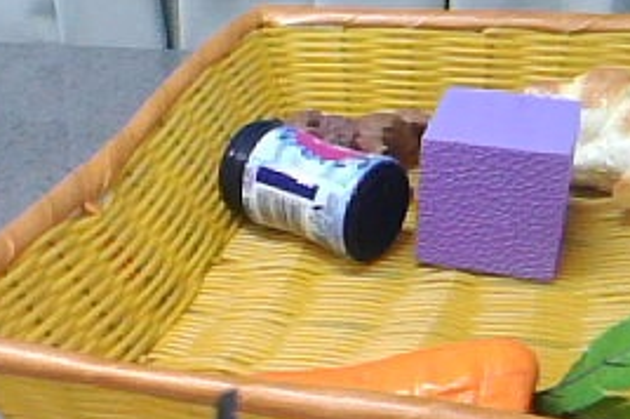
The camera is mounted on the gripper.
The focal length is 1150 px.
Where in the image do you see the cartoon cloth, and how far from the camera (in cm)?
I can't answer that: there isn't a cartoon cloth in the photo.
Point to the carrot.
(417, 373)
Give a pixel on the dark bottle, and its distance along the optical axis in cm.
(311, 184), 50.0 centimetres
